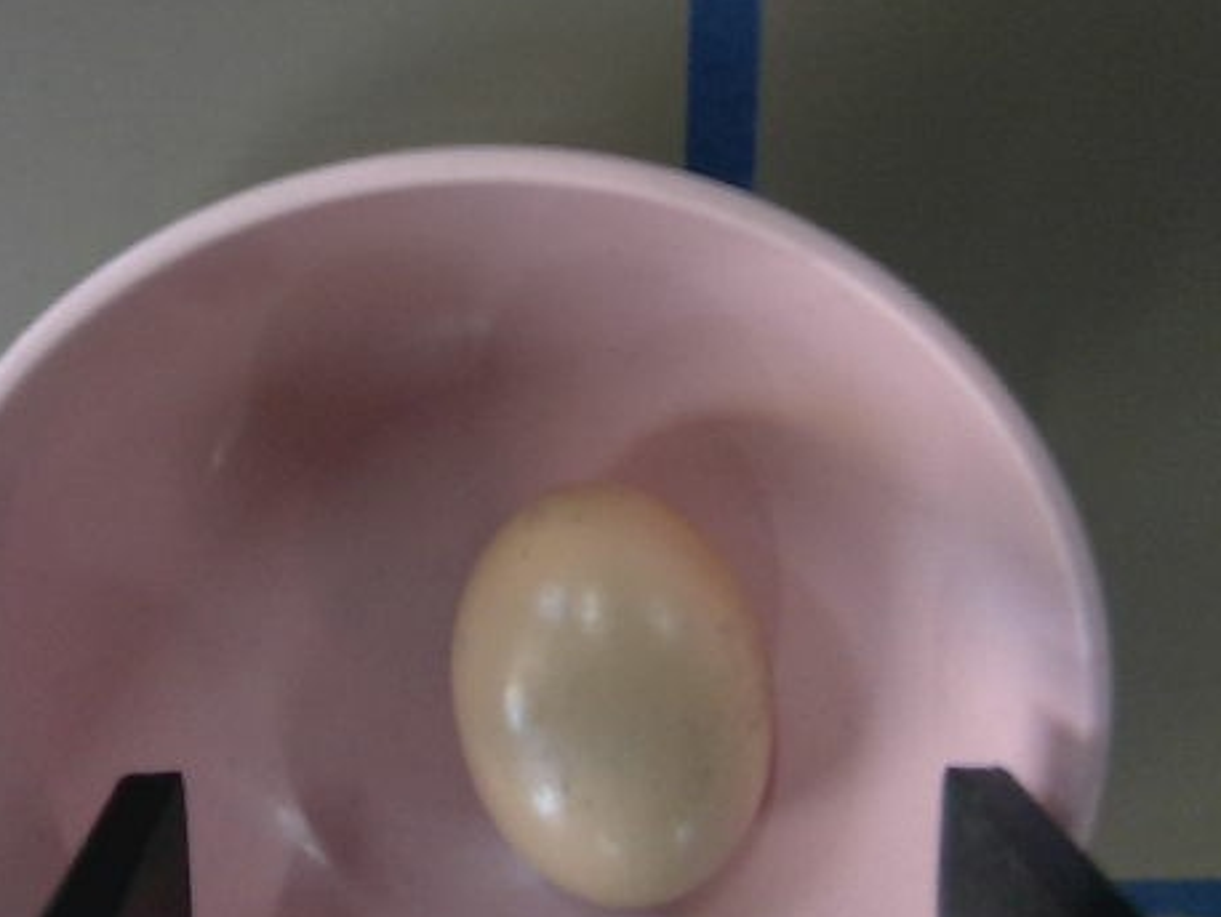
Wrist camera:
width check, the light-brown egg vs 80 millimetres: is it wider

No.

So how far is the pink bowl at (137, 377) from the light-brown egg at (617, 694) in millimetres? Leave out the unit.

72

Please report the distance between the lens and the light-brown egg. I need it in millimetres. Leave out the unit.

158

